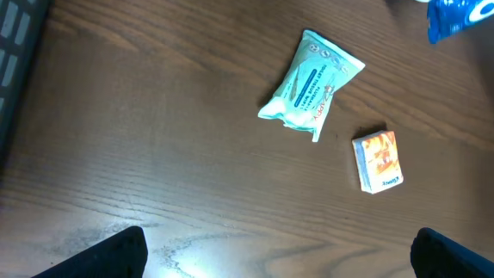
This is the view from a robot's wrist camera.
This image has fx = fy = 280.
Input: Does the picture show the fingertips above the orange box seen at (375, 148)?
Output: no
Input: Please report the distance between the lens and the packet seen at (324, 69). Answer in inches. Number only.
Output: 12.7
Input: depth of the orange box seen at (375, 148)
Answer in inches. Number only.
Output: 14.3
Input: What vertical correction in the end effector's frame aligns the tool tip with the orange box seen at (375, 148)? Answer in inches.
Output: 3.6 down
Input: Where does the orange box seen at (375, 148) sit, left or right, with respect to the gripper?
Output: right
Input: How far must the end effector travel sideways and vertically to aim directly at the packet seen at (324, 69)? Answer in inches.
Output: 2.1 to the right, 0.3 up
